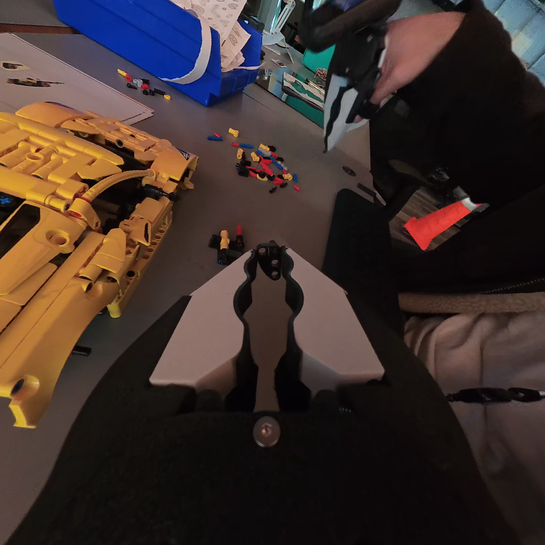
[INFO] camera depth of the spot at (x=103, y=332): 5.9 inches.
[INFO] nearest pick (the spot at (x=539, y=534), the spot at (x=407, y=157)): The spot at (x=539, y=534).
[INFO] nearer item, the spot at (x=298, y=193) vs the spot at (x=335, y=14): The spot at (x=335, y=14).
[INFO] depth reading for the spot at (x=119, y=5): 13.1 inches.
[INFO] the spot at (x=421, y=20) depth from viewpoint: 11.5 inches.
